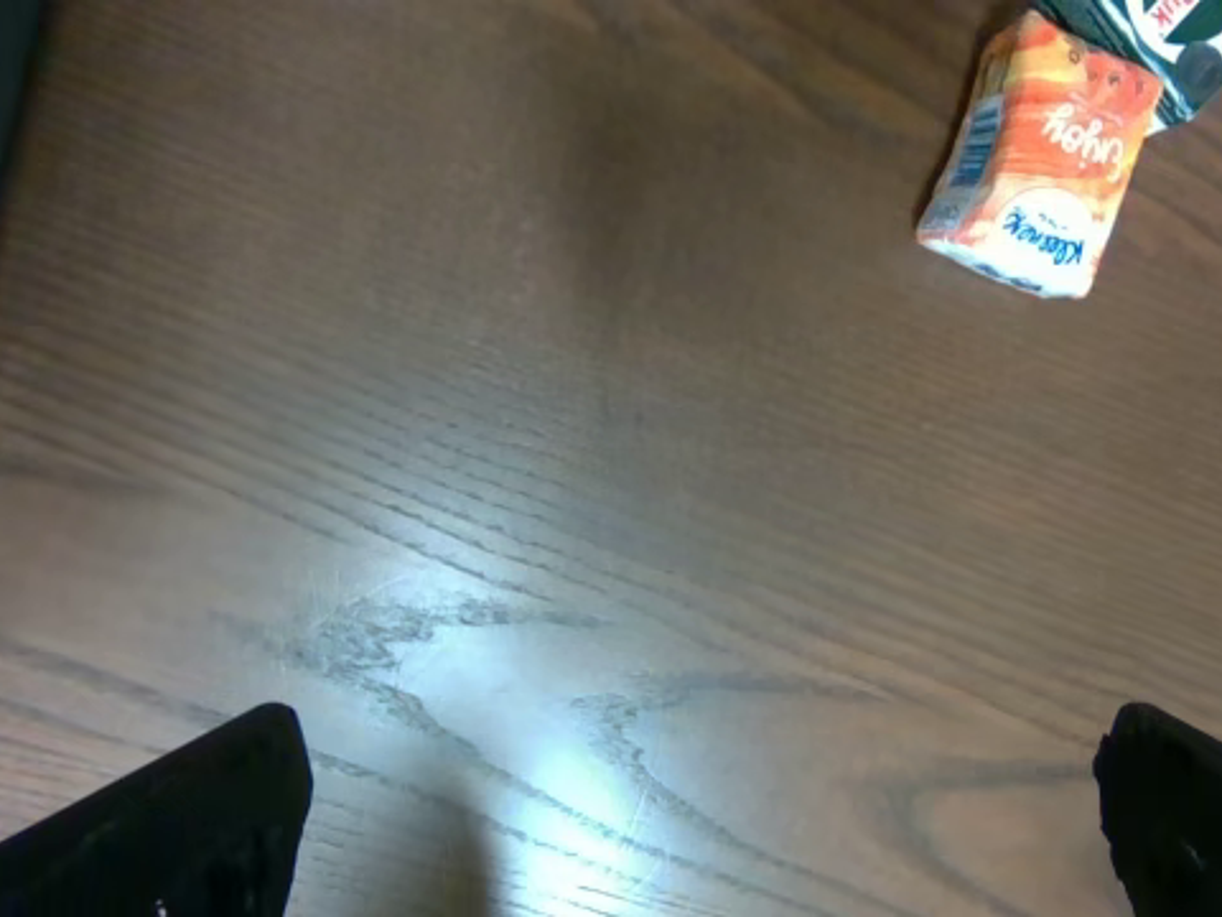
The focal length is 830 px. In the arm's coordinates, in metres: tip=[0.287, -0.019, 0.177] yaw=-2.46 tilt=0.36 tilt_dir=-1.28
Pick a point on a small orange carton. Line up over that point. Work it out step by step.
Small orange carton: pixel (1022, 215)
Spot straight below the gripper: (611, 494)
Error right in the picture: about 0.123 m
Error up in the picture: about 0.090 m
Picture right, in the arm's axes = (cos(yaw), sin(yaw)) = (cos(-2.46), sin(-2.46)) = (-0.777, -0.630)
Picture up, in the arm's axes = (-sin(yaw), cos(yaw)) = (0.630, -0.777)
Move = error right * picture right + error up * picture up = 0.123 * (-0.777, -0.630) + 0.090 * (0.630, -0.777) = (-0.039, -0.147) m
Target = tip + move = (0.287, -0.019) + (-0.039, -0.147) = (0.248, -0.166) m
Length of the move = sqrt((-0.039)^2 + (-0.147)^2) = 0.152 m
Lined up before the move (within 0.02 m)? 0.152 >= 0.02, so no
